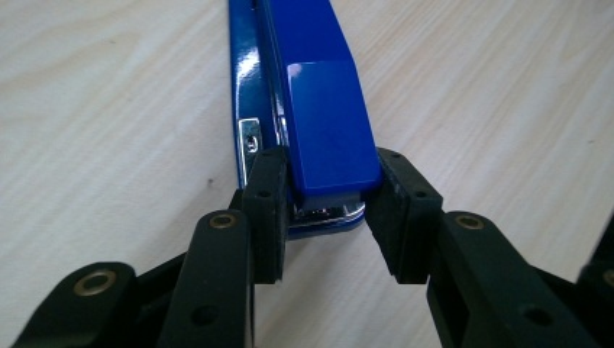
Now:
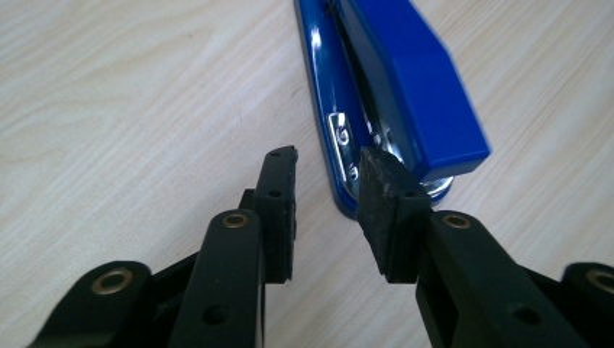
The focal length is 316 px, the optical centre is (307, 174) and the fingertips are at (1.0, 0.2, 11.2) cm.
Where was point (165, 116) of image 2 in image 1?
[87, 137]
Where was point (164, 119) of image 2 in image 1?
[85, 141]
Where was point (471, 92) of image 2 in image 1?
[426, 93]
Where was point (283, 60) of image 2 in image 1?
[221, 66]
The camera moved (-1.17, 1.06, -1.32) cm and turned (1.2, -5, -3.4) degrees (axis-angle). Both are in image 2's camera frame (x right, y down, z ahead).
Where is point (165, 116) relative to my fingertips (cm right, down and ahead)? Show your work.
In image 1: (87, 137)
Lens distortion: small
Corrected for the turn = (87, 137) rotated by (-1.2, 5, 3.4) degrees = (128, 134)
Disparity in x = 128 − 165 = -37 px
Pixels from centre = 128 − 307 = -179 px
Depth = (focal length × move right − pixels from centre × move ahead) ÷ disparity = (316 × (-1.17) − (-179) × (-1.32)) ÷ (-37) = (-369.72 − 236.28) ÷ (-37) = -606 ÷ (-37) = 16.4 cm
Right of the camera = (x − centre x) × depth ÷ focal length = (165 − 307) × 16.4 ÷ 316 = -7.4 cm
Down from the camera = (y − centre y) × depth ÷ focal length = (116 − 174) × 16.4 ÷ 316 = -3.0 cm
Offset = (right, down, depth) − fingertips = (-7.4, -3.0, 16.4) − (1.0, 0.2, 11.2) = (-8.4, -3.2, 5.2) cm
Would the fingertips close on that exact spot? no
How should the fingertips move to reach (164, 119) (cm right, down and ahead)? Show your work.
In image 1: (85, 141)
Lens distortion: small
Corrected for the turn = (85, 141) rotated by (-1.2, 5, 3.4) degrees = (126, 138)
Disparity in x = 126 − 164 = -38 px
Pixels from centre = 126 − 307 = -181 px
Depth = (focal length × move right − pixels from centre × move ahead) ÷ disparity = (316 × (-1.17) − (-181) × (-1.32)) ÷ (-38) = (-369.72 − 238.92) ÷ (-38) = -608.64 ÷ (-38) = 16.0 cm
Right of the camera = (x − centre x) × depth ÷ focal length = (164 − 307) × 16.0 ÷ 316 = -7.2 cm
Down from the camera = (y − centre y) × depth ÷ focal length = (119 − 174) × 16.0 ÷ 316 = -2.8 cm
Offset = (right, down, depth) − fingertips = (-7.2, -2.8, 16.0) − (1.0, 0.2, 11.2) = (-8.2, -3.0, 4.8) cm
Would the fingertips close on that exact spot? no
